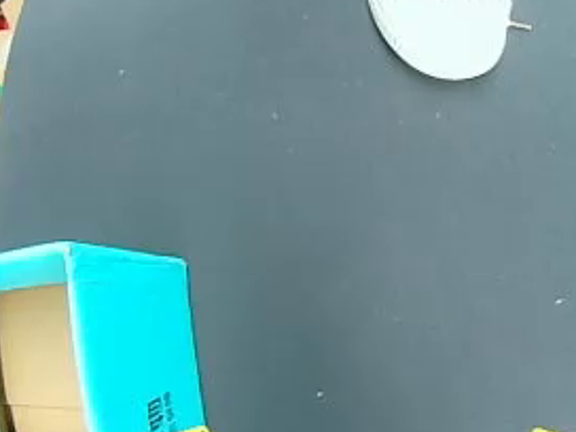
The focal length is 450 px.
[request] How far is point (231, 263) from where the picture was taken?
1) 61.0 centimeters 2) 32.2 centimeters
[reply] 2)
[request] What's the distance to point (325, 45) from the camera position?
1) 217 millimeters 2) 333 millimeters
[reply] 2)
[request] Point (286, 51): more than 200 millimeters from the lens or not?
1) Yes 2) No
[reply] 1)
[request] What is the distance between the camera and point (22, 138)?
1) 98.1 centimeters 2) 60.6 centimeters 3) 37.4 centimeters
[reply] 3)
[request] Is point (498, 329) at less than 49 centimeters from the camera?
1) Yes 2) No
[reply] 1)
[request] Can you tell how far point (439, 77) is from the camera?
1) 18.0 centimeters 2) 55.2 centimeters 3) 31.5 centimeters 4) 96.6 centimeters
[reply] 3)
